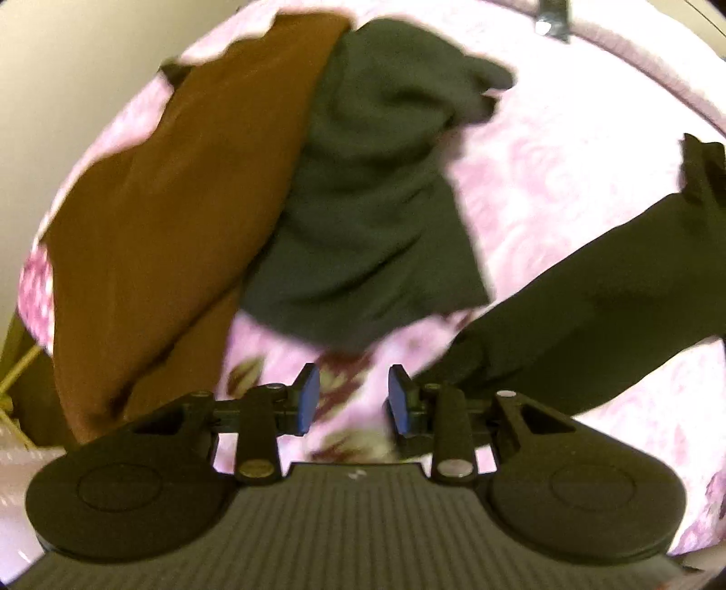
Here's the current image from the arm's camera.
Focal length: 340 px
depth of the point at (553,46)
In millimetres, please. around 419 millimetres
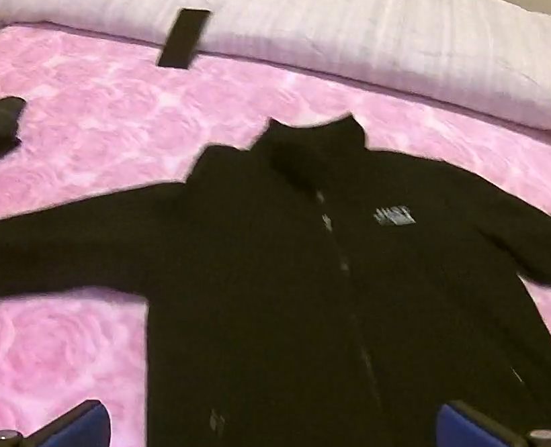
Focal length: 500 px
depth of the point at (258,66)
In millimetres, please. around 1041 millimetres
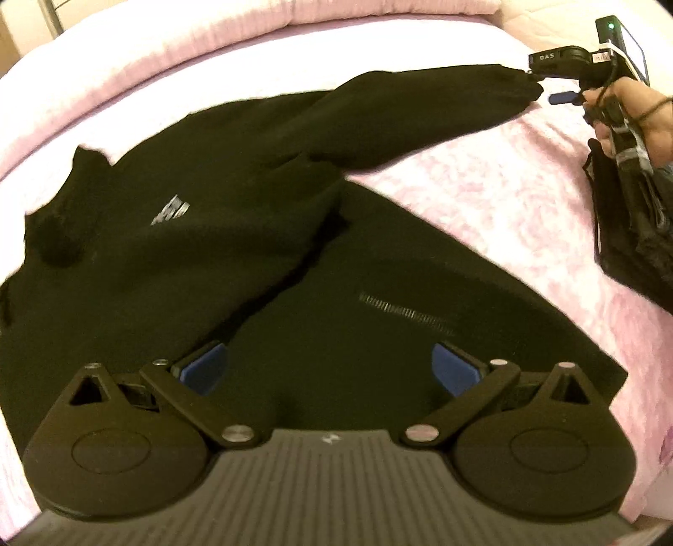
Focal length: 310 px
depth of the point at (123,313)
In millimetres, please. around 241 millimetres
